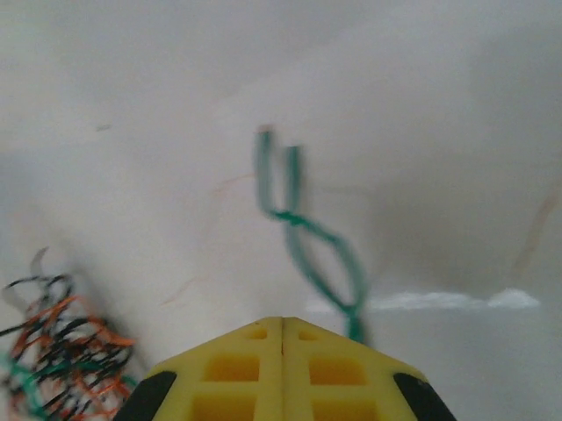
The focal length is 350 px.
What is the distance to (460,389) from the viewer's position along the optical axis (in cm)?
10.8

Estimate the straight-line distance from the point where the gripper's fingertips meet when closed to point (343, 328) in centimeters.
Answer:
4.0

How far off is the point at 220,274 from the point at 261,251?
0.028m

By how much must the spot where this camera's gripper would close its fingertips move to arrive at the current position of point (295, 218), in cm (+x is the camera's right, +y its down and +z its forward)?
(0.4, -3.1, 2.9)

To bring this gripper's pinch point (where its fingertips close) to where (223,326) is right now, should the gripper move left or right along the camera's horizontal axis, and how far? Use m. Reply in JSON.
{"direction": "left", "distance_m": 0.028}

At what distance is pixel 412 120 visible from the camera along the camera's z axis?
0.303 feet

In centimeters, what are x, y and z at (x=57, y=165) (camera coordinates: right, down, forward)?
(-13.2, -2.7, 20.3)

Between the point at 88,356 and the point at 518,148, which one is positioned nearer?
the point at 518,148

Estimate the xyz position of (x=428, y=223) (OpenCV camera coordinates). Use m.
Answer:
(0.043, 0.004, 0.098)

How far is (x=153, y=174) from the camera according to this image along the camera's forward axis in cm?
15.7

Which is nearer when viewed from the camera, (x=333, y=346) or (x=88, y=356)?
(x=333, y=346)

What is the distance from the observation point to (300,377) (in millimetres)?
63

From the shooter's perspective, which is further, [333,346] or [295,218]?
[295,218]

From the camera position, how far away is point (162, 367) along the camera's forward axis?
6.7 centimetres

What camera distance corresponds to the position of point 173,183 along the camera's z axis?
0.152 m

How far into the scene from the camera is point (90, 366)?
215mm

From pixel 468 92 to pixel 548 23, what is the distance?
19 millimetres

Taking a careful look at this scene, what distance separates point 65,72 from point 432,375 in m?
0.208

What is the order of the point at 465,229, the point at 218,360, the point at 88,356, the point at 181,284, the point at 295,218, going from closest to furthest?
1. the point at 218,360
2. the point at 465,229
3. the point at 295,218
4. the point at 181,284
5. the point at 88,356

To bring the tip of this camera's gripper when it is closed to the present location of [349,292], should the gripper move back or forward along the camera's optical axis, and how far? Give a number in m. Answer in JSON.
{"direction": "forward", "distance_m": 0.026}

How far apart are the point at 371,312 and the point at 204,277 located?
0.079m

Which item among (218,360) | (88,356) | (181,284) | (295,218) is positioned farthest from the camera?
(88,356)

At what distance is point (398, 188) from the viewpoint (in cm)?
10.0

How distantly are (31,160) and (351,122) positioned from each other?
8.56 inches

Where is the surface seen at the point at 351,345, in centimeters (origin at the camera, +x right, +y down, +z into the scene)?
(1.6, 2.9, 7.5)

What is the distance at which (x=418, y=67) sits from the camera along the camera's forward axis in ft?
0.287

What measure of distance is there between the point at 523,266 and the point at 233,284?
0.106 m
